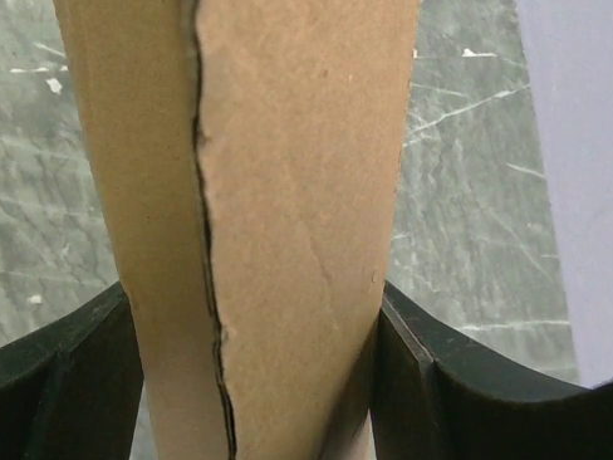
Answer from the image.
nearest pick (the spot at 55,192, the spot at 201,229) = spot at 201,229
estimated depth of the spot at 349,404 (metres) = 0.119
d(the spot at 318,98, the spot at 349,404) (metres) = 0.069
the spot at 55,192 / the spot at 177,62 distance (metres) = 0.237
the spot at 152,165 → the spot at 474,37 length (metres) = 0.481
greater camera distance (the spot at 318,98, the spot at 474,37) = spot at 474,37
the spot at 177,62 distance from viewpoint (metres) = 0.070
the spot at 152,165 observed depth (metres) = 0.080
